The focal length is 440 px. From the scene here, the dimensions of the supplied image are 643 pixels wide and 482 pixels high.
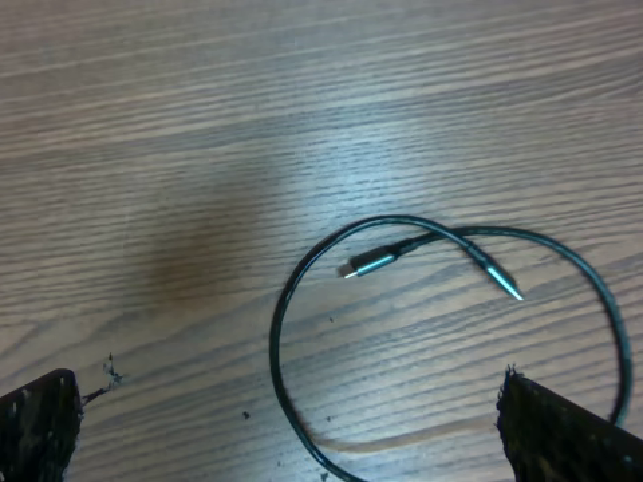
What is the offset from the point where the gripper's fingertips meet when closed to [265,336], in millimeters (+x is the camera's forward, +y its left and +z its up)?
(145, 24, -19)

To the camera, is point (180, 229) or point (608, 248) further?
point (608, 248)

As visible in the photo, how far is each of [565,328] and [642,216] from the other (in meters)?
0.076

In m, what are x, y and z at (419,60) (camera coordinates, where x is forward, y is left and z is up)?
(0.238, -0.053, 0.097)

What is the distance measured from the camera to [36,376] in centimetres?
23.1

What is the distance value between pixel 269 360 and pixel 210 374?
34mm

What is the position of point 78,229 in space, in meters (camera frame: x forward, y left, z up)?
(0.228, 0.132, 0.006)

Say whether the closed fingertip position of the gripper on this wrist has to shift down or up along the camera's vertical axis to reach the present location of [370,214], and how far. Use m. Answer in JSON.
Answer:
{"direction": "up", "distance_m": 0.048}

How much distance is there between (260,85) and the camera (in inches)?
9.11

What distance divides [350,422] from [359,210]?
119 millimetres

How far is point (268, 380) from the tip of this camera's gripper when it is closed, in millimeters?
155

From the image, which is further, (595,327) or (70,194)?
(595,327)

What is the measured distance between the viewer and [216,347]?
238mm

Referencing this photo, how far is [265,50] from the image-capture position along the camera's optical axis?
23.1cm

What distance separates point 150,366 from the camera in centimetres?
23.6

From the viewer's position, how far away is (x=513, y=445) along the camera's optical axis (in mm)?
92

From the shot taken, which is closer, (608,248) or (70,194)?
(70,194)

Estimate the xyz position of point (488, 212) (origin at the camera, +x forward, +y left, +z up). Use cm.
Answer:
(24.6, -9.2, 1.6)

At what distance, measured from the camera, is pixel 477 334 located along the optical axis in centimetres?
25.0

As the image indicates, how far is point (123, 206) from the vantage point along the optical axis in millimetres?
229

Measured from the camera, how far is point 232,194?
0.234 metres

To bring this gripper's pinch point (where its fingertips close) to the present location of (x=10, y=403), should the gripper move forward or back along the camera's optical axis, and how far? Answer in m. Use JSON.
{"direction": "back", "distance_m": 0.024}

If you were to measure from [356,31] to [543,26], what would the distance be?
10.2 centimetres

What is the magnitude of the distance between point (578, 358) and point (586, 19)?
188 mm

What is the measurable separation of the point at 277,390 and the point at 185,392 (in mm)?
52
